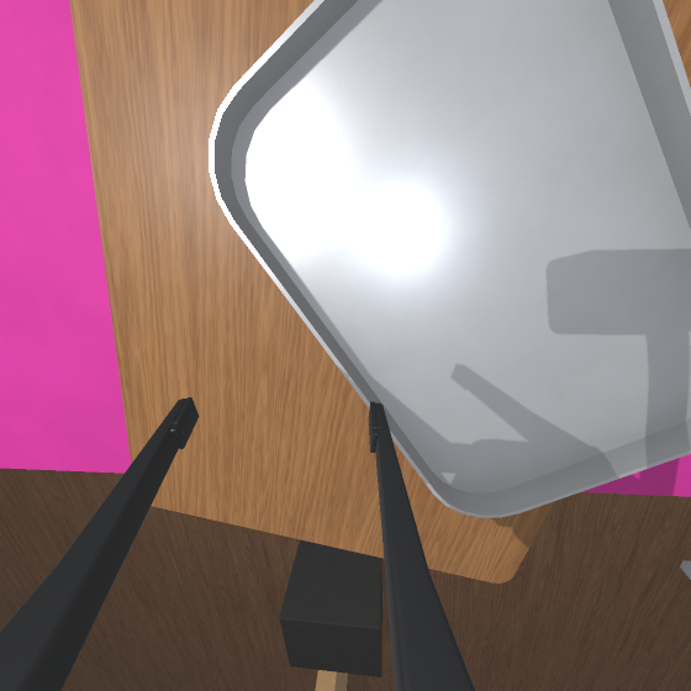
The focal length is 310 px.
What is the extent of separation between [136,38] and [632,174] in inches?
9.92

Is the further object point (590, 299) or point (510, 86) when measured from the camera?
point (590, 299)

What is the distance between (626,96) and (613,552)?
1992 mm

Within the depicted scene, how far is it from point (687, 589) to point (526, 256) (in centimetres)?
229.6

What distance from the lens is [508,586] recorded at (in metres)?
1.590

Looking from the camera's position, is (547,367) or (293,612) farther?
(293,612)

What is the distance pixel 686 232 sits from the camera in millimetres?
156

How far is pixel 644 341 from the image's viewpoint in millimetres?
178

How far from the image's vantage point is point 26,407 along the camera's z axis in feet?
0.850

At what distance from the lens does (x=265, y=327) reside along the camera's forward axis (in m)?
0.205

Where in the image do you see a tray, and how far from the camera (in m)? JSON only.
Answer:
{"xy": [481, 230], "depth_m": 0.167}

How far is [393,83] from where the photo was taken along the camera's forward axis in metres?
0.149

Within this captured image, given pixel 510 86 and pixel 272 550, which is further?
pixel 272 550

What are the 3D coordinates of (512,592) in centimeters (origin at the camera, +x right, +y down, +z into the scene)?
(85.2, 126.1, 160.2)

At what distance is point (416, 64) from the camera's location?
145 millimetres

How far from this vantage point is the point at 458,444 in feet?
0.712

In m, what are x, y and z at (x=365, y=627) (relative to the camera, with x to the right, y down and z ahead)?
(0.082, 1.129, 1.258)

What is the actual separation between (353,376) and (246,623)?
257.5 centimetres
